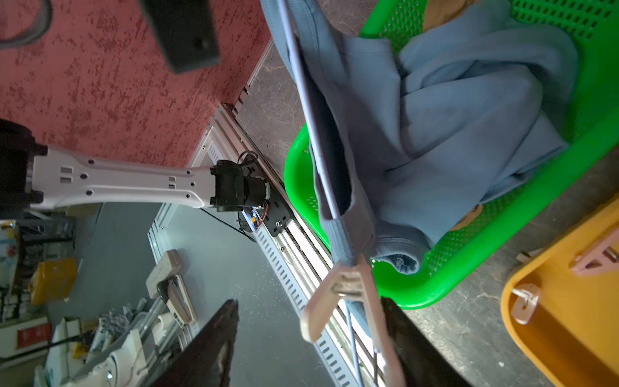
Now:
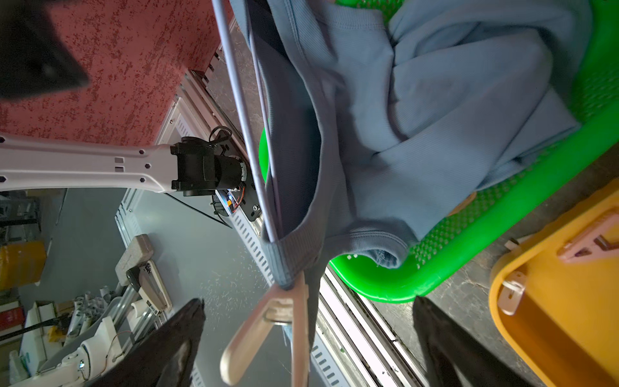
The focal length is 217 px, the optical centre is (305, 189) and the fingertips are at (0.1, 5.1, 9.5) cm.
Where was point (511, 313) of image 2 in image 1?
[524, 322]
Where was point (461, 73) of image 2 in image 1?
[462, 103]
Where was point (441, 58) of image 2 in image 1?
[445, 89]
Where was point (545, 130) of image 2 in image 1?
[538, 149]
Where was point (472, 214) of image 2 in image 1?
[479, 225]
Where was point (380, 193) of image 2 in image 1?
[396, 204]
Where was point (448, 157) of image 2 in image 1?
[454, 173]
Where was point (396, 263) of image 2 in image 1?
[415, 268]
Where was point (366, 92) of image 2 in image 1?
[379, 117]
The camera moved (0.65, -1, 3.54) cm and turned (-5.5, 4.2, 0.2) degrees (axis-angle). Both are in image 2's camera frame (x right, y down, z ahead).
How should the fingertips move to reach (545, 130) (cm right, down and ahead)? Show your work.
Same point in image 1: (538, 149)
Lens distortion: small
Corrected for the turn = (538, 149) rotated by (5.5, -4.2, -0.2) degrees = (511, 130)
Disparity in x = 511 − 545 = -34 px
Pixels from centre = 511 − 305 = 206 px
Depth = (focal length × move right − pixels from centre × move ahead) / disparity = (217 × 0.65 − 206 × 3.54) / (-34) = (141.05 − 729.24) / (-34) = -588.19 / (-34) = 17.3 cm
Right of the camera ≈ 19.2 cm
Down from the camera ≈ -4.4 cm
Offset = (right, down, depth) − fingertips = (19.2, -4.4, 17.3) − (0.1, 5.1, 9.5) = (19.1, -9.5, 7.8) cm
Would closing now pinch that exact spot? no
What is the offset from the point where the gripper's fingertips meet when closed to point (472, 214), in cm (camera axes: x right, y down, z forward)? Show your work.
Same point in image 1: (479, 225)
Lens distortion: small
Corrected for the turn = (479, 225) rotated by (5.5, -4.2, -0.2) degrees = (453, 202)
Disparity in x = 453 − 472 = -19 px
Pixels from centre = 453 − 305 = 148 px
Depth = (focal length × move right − pixels from centre × move ahead) / disparity = (217 × 0.65 − 148 × 3.54) / (-19) = (141.05 − 523.92) / (-19) = -382.87 / (-19) = 20.2 cm
Right of the camera = (x − centre x) × depth / focal length = (472 − 305) × 20.2 / 217 = 15.5 cm
Down from the camera = (y − centre y) × depth / focal length = (214 − 189) × 20.2 / 217 = 2.3 cm
Offset = (right, down, depth) − fingertips = (15.5, 2.3, 20.2) − (0.1, 5.1, 9.5) = (15.4, -2.8, 10.7) cm
Would closing now pinch that exact spot? no
